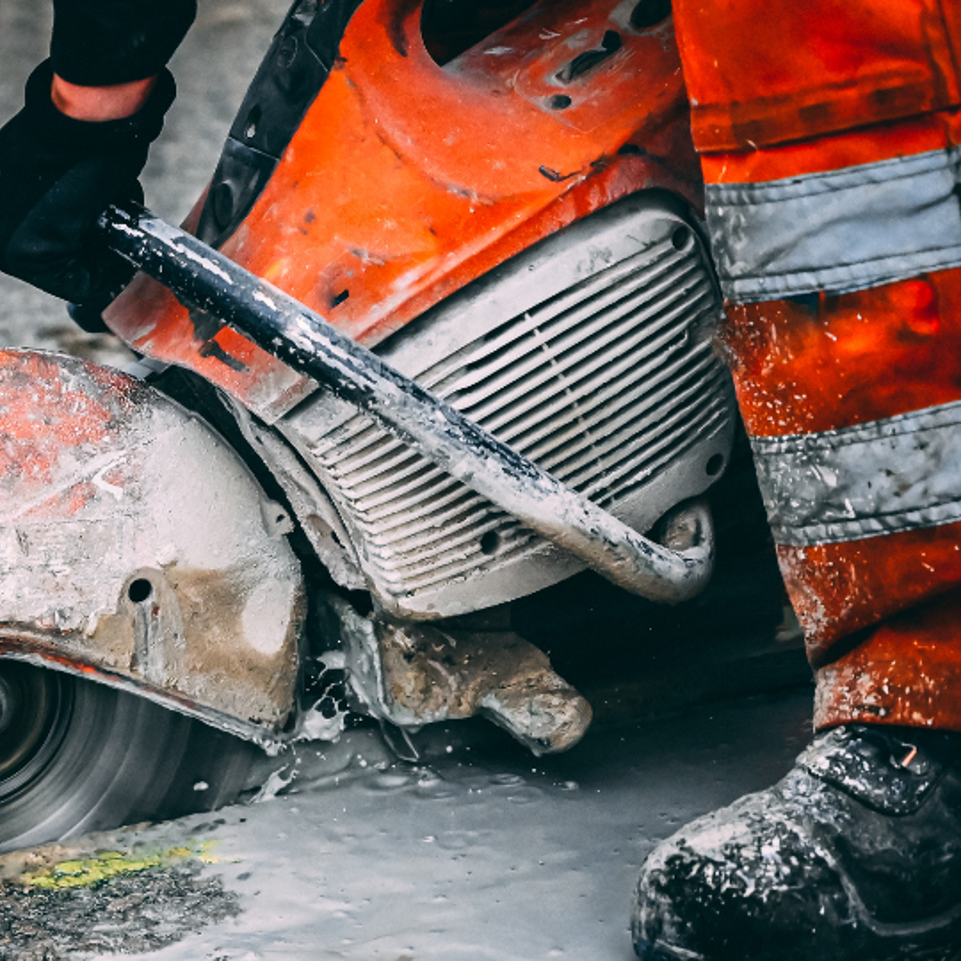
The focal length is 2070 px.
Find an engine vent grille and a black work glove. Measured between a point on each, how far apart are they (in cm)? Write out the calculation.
Engine vent grille: at (547, 408), depth ~ 112.6 cm
Black work glove: at (56, 193), depth ~ 111.6 cm
Difference in the image plane ~ 29.1 cm
Depth difference = 112.6 - 111.6 = 1.0 cm
Total distance = sqrt(difference in the image plane**2 + depth difference**2) = sqrt(29.1**2 + 1.0**2) = 29.1 cm
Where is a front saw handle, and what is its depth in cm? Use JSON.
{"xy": [415, 415], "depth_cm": 107.4}
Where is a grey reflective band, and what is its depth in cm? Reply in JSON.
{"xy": [912, 214], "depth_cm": 101.1}
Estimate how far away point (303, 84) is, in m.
1.15
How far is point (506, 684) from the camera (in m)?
1.21
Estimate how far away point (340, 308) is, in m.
1.11
